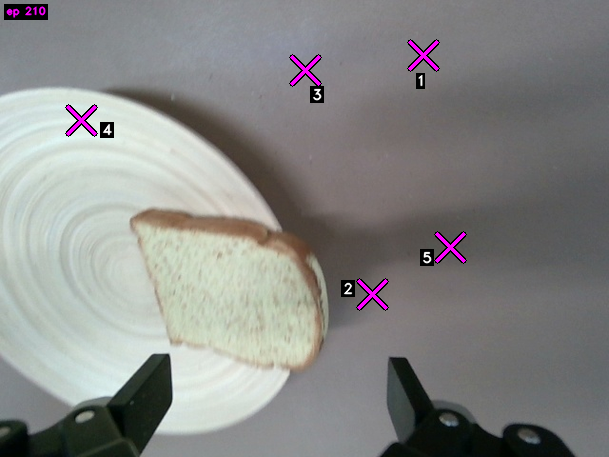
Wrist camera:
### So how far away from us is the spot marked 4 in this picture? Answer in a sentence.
The spot marked 4 sits about 9.6 inches away.

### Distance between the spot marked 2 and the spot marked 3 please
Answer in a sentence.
My estimate is 6.7 inches.

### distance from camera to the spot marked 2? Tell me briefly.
Around 11.4 inches.

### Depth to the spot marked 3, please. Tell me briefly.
Estimated at 9.2 inches.

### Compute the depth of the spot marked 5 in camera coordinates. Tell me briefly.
Estimated at 10.3 inches.

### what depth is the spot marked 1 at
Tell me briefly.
Estimated at 8.6 inches.

